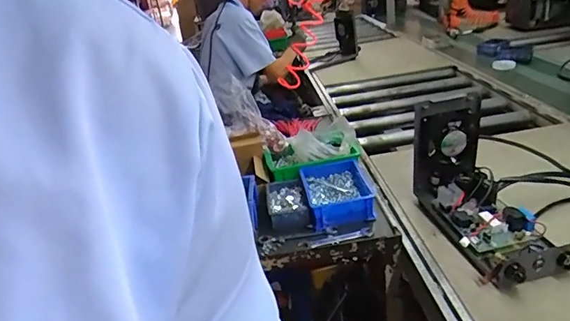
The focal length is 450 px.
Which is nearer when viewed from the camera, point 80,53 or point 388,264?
point 80,53

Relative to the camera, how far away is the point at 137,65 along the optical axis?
0.17 meters

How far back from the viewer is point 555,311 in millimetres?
718

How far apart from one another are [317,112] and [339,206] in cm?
77.4

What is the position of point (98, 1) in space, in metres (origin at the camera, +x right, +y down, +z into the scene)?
(-0.071, -0.061, 0.171)

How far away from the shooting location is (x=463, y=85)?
188.6 centimetres

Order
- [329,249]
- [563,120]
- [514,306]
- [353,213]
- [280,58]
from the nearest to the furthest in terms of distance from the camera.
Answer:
[514,306] < [329,249] < [353,213] < [563,120] < [280,58]

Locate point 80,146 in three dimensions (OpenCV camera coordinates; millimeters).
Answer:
(-68, -5, 148)

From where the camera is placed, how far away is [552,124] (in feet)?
4.41

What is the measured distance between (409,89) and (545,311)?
132.8cm

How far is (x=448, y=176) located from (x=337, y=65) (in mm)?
1397

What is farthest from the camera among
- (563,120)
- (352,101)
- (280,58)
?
(280,58)

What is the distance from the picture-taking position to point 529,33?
232.2 cm

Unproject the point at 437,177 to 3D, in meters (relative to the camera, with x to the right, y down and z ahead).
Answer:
(0.359, 0.040, 1.055)

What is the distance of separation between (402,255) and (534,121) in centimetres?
81.9

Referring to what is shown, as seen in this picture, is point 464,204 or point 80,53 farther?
point 464,204

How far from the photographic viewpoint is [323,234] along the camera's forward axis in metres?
1.01

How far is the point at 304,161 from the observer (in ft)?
4.01

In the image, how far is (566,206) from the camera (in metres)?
0.97

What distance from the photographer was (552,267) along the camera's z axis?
0.80m

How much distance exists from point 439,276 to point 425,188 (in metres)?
0.27

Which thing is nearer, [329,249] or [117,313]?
[117,313]

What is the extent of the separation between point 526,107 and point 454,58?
774mm
